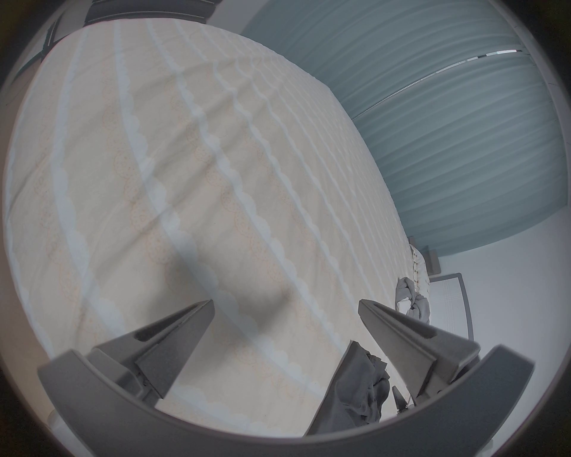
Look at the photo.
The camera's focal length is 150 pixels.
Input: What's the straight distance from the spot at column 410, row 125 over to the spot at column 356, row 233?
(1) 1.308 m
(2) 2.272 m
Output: 1
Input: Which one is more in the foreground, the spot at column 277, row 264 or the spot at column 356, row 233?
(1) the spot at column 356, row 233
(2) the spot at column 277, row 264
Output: 2
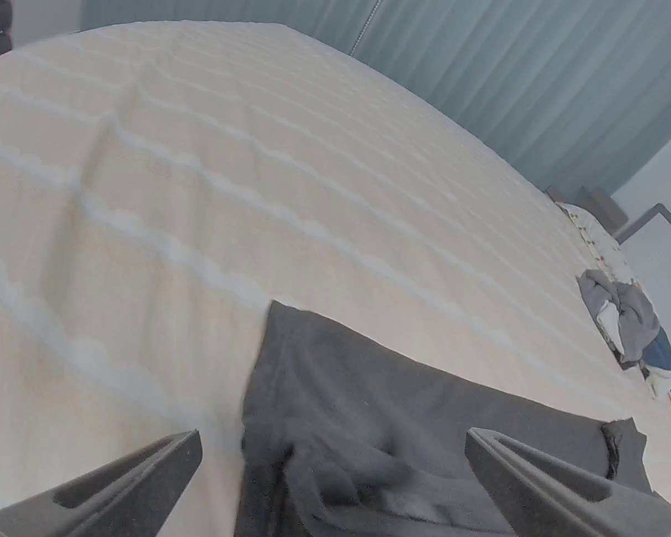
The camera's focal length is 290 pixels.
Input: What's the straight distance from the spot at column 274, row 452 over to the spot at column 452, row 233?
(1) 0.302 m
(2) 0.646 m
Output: 1
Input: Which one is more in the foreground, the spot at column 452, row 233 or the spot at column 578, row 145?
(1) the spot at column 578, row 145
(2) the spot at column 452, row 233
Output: 2
